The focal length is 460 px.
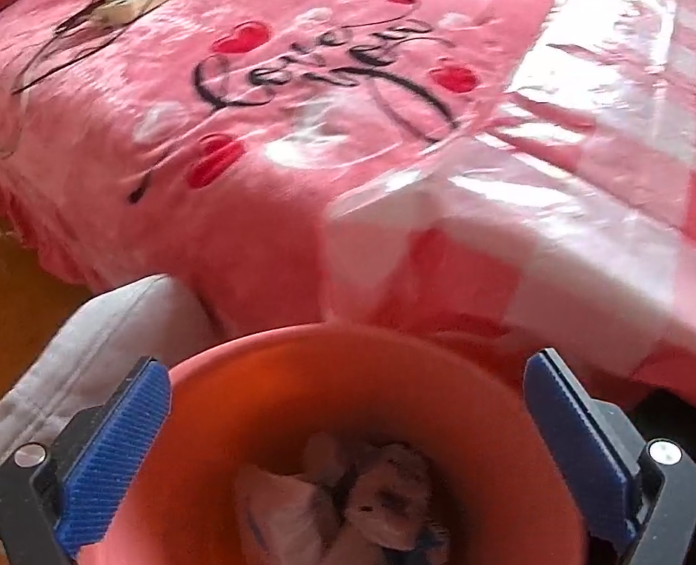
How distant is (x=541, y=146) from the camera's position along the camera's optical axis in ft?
0.619

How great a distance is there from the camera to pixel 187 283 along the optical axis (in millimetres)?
348

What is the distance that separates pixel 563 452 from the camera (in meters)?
0.089

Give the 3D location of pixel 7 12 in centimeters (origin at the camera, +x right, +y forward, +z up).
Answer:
(-94.6, 81.2, 70.8)

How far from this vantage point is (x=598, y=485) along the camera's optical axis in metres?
0.072

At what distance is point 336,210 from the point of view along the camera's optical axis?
22.6cm

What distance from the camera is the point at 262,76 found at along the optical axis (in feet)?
1.340

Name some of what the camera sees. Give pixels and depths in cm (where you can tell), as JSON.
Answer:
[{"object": "bed", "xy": [368, 75], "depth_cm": 39.2}, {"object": "pink bin", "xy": [339, 497]}]

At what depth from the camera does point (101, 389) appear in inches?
10.39

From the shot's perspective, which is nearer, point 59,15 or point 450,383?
point 450,383

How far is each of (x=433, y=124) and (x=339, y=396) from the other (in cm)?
22.4

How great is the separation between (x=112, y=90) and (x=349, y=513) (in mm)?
474

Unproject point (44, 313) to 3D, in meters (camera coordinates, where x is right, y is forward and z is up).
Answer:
(-0.630, 0.792, -0.082)

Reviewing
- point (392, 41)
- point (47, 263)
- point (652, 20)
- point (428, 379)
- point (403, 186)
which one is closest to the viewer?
point (403, 186)

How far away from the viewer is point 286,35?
475 millimetres

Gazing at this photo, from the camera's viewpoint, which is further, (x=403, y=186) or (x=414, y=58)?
(x=414, y=58)

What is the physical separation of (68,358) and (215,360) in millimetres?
128

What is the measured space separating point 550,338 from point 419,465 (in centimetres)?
20.2
